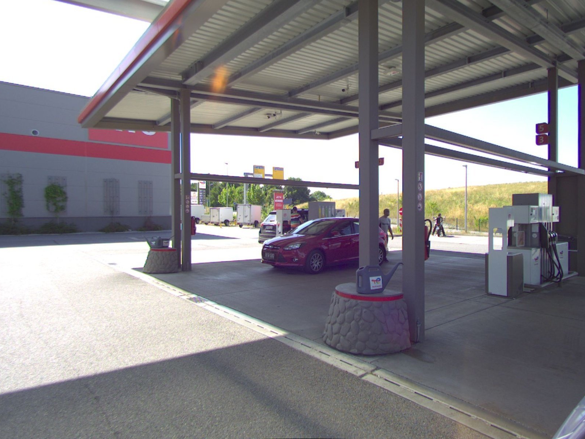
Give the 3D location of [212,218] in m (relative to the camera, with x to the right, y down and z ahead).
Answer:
(-9.21, -0.11, 42.23)

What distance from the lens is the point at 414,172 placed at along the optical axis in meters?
4.24

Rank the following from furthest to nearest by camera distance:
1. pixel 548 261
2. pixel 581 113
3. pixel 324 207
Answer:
pixel 324 207, pixel 581 113, pixel 548 261

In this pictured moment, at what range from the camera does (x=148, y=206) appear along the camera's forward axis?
28.6 m

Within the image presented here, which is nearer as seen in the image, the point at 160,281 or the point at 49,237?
the point at 160,281

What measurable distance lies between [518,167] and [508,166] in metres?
0.42

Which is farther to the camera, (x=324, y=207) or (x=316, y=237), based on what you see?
(x=324, y=207)

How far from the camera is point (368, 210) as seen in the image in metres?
4.81

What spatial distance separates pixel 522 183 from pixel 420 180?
69.1 meters

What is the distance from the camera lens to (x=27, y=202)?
2397 cm

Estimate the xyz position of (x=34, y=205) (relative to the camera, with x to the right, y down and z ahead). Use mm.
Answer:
(-16678, -863, 24200)

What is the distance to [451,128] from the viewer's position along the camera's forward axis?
4702 mm

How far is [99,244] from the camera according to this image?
17.5m

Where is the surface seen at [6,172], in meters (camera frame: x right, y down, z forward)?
(-17.79, -2.84, 23.28)

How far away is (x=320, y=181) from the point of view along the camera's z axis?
12.8 metres

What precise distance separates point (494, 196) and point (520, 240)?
5235 centimetres

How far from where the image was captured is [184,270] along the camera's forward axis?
9733mm

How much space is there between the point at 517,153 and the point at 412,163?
3.18 metres

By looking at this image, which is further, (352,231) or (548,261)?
(352,231)

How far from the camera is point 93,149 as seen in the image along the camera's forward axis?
2621cm

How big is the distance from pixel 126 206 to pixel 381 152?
87.2ft

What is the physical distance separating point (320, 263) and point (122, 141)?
23.2 meters

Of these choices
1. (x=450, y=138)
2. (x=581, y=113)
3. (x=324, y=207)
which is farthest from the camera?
(x=324, y=207)
